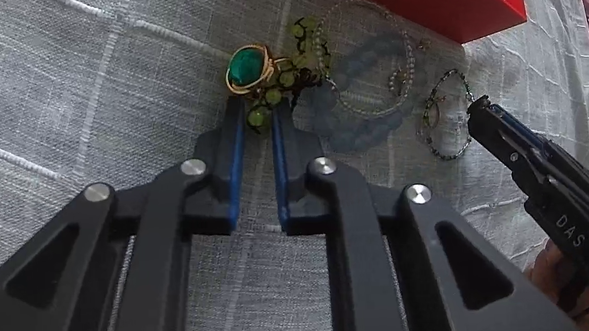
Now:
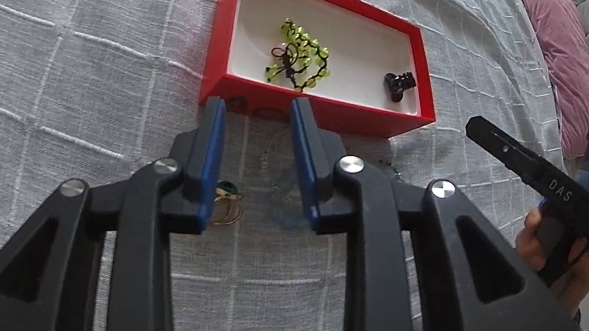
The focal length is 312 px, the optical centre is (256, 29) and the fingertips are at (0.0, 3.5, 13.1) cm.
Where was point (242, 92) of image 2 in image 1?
out of view
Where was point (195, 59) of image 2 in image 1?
out of view
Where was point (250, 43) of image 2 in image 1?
out of view
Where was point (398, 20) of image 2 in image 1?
out of view
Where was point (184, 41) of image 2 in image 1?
out of view
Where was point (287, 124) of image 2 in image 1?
out of view
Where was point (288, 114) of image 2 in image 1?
out of view
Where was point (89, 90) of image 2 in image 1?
out of view
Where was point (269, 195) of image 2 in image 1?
[319, 92]
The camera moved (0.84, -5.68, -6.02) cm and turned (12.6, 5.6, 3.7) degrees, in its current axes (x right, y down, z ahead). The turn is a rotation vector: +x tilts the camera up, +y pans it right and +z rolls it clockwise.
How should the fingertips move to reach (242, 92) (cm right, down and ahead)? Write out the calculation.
Same point in image 1: out of view, so can't triangulate
Depth by eye ≈ 17.7 cm
Right of the camera = (x − centre x) × depth ÷ focal length = (242 − 256) × 17.7 ÷ 312 = -0.8 cm
Down from the camera = (y − centre y) × depth ÷ focal length = (92 − 29) × 17.7 ÷ 312 = 3.6 cm
From the fingertips = (right, down, depth) − fingertips = (-0.8, 3.6, 17.7) − (0.0, 3.5, 13.1) = (-0.8, 0.1, 4.6) cm
Between the fingers? no
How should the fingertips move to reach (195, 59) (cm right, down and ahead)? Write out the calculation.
Same point in image 1: out of view, so can't triangulate
Depth by eye ≈ 21.9 cm
Right of the camera = (x − centre x) × depth ÷ focal length = (195 − 256) × 21.9 ÷ 312 = -4.3 cm
Down from the camera = (y − centre y) × depth ÷ focal length = (59 − 29) × 21.9 ÷ 312 = 2.1 cm
From the fingertips = (right, down, depth) − fingertips = (-4.3, 2.1, 21.9) − (0.0, 3.5, 13.1) = (-4.3, -1.4, 8.8) cm
Between the fingers? no
